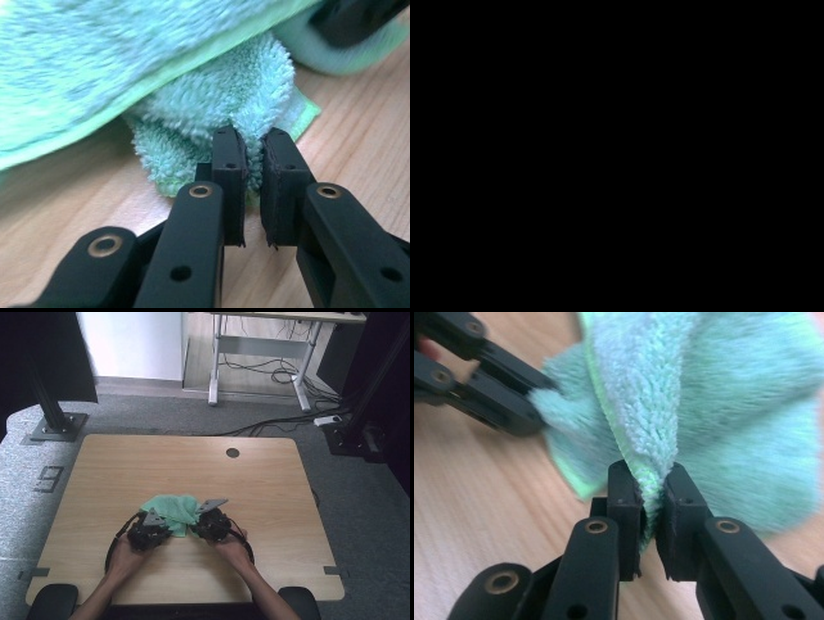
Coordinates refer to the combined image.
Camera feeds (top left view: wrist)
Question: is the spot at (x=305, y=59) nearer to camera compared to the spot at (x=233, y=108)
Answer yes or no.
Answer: no

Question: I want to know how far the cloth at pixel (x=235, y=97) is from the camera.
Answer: 102 mm

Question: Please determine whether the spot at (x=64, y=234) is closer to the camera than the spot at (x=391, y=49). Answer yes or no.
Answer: yes

